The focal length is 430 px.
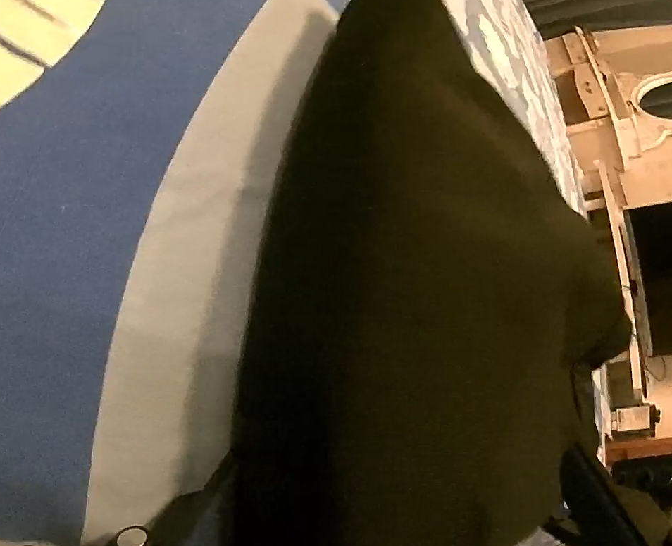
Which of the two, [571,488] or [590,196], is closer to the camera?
[571,488]

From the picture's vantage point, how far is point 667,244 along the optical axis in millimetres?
1670

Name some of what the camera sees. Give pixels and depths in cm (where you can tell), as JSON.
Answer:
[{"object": "blue bedspread", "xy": [6, 255]}, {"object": "black pants", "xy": [408, 297], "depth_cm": 11.8}]

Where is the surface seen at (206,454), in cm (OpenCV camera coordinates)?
(-3.5, 4.6, 10.3)

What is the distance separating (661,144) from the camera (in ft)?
6.896

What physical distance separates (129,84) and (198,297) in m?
0.066

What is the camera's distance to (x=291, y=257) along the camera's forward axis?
12.2 cm

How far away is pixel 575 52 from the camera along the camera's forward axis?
2389 mm

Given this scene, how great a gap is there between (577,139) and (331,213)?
254.9 centimetres

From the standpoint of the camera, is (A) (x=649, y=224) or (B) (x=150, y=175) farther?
(A) (x=649, y=224)

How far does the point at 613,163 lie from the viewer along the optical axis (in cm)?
213.1

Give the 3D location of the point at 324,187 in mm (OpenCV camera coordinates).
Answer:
(-4, -26, 127)

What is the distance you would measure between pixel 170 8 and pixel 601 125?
102.10 inches

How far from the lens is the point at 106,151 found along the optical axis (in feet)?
0.324

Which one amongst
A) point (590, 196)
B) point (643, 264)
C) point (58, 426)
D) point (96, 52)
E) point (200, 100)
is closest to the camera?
point (58, 426)

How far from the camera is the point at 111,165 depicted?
10.0cm

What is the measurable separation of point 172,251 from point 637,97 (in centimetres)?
334.2

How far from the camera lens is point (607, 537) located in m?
0.068
